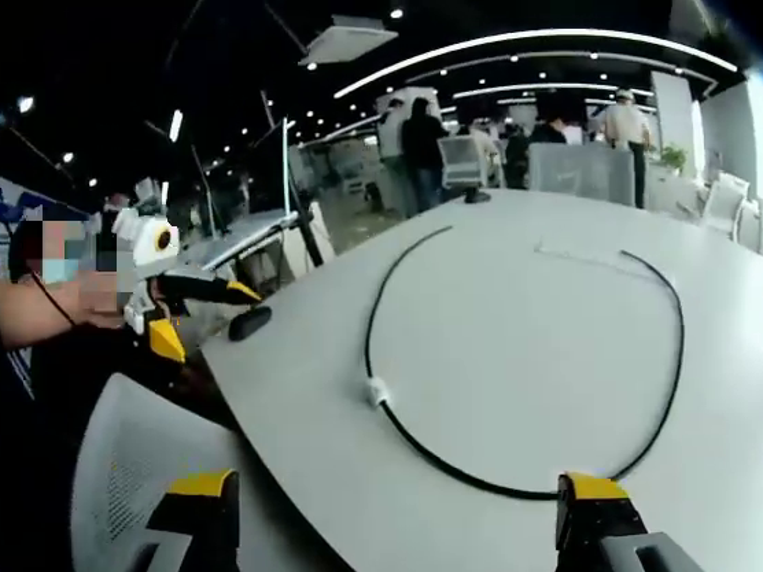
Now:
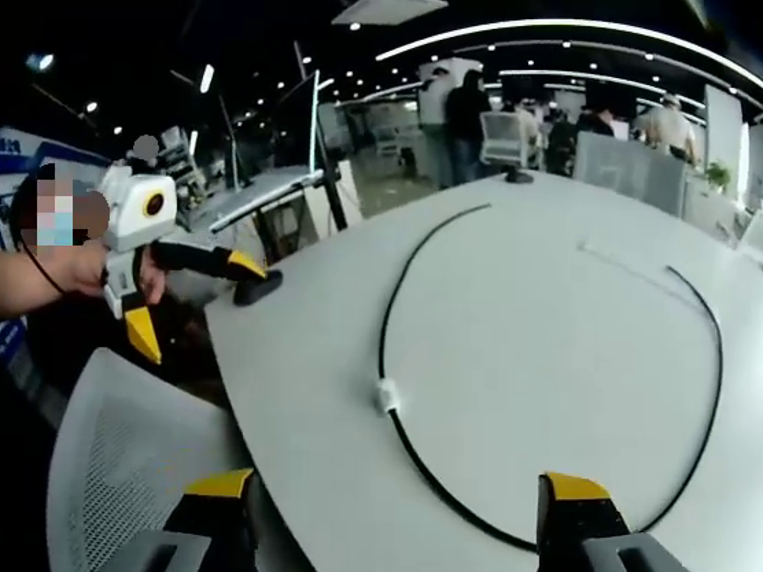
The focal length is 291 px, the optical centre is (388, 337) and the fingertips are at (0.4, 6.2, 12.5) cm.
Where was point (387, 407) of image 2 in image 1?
[377, 400]
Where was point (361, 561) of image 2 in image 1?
[375, 538]
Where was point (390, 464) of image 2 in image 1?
[387, 447]
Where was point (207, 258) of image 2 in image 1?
[209, 287]
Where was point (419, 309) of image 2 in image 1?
[397, 319]
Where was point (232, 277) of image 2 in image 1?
[232, 303]
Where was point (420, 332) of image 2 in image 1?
[400, 337]
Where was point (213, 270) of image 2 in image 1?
[214, 298]
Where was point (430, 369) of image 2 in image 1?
[412, 365]
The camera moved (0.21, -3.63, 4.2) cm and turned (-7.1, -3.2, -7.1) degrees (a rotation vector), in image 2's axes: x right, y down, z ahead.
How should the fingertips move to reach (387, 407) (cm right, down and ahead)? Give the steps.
Same point in image 1: (377, 400)
Lens distortion: small
With the camera's turn undone = (377, 400) rotated by (7.1, 3.2, 7.1) degrees = (388, 362)
Disparity in y = 362 - 407 = -45 px
Pixels from centre = 362 - 337 = 25 px
Depth = (focal length * move down - pixels from centre * move ahead) / disparity = (291 * (-3.63) - 25 * 4.2) / (-45) = (-1056.33 - 105) / (-45) = -1161.33 / (-45) = 25.8 cm
Right of the camera ~ -0.1 cm
Down from the camera ~ 6.4 cm
From the fingertips = (right, down, depth) - fingertips = (-0.1, 6.4, 25.8) - (0.4, 6.2, 12.5) = (-0.5, 0.2, 13.3) cm
Between the fingers? no
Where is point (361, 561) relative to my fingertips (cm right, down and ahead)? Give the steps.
Same point in image 1: (375, 538)
Lens distortion: too large to triangulate
Estimated depth ~ 16.4 cm
Right of the camera ~ -2.0 cm
Down from the camera ~ 16.3 cm
From the fingertips = (right, down, depth) - fingertips = (-2.0, 16.3, 16.4) - (0.4, 6.2, 12.5) = (-2.4, 10.1, 3.9) cm
Between the fingers? no
